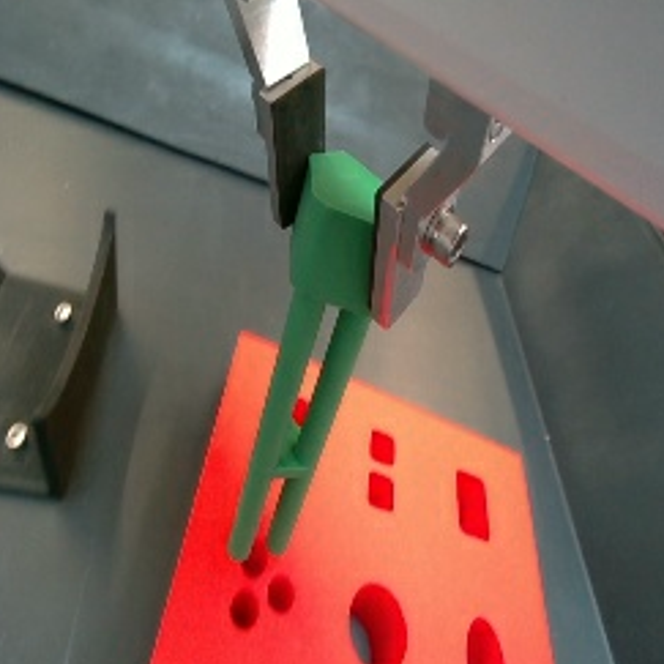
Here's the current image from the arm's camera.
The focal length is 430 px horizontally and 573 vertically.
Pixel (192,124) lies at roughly 17 inches from the camera.
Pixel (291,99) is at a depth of 5 inches.
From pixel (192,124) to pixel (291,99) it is 14 inches.
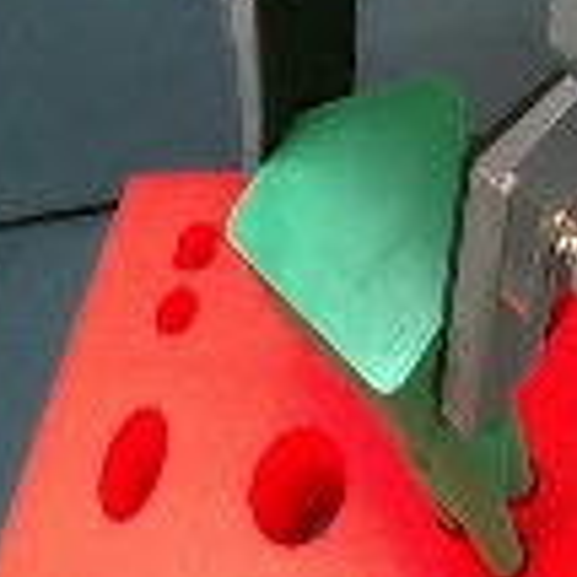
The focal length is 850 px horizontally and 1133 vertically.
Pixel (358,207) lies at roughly 5 inches from the camera.
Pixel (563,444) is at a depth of 10 inches.
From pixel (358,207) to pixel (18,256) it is 15 inches.
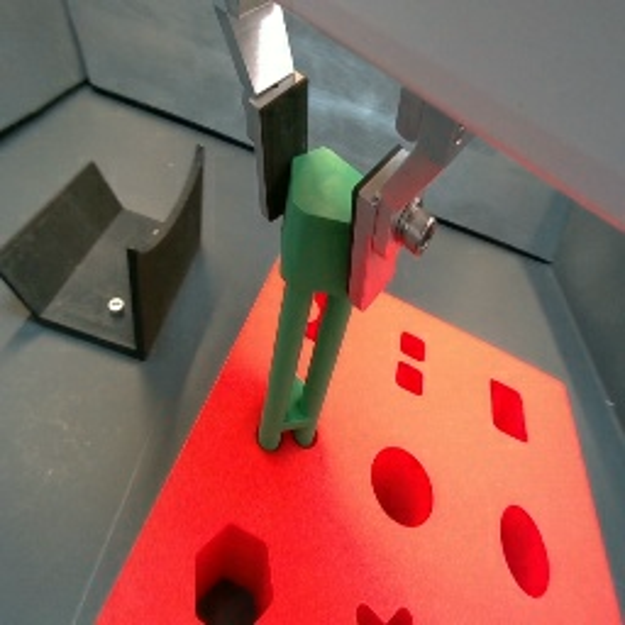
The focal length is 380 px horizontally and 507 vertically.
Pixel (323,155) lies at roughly 6 inches from the camera.
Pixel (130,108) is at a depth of 19 inches.
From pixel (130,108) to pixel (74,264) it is 10 inches.
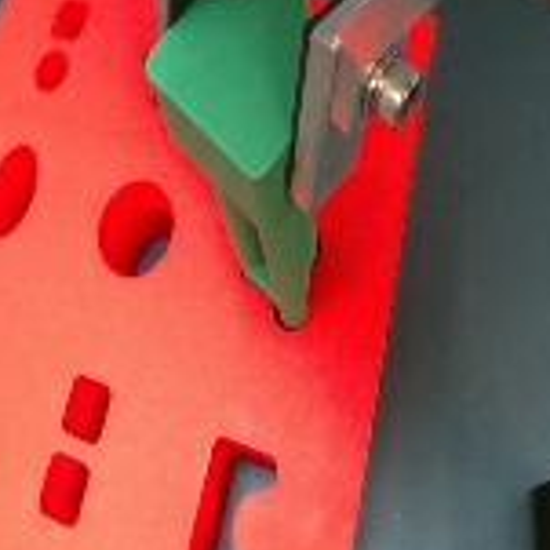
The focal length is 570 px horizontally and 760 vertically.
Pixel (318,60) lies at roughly 4 inches from the camera.
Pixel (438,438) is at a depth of 11 inches.
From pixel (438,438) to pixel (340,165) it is 7 inches.
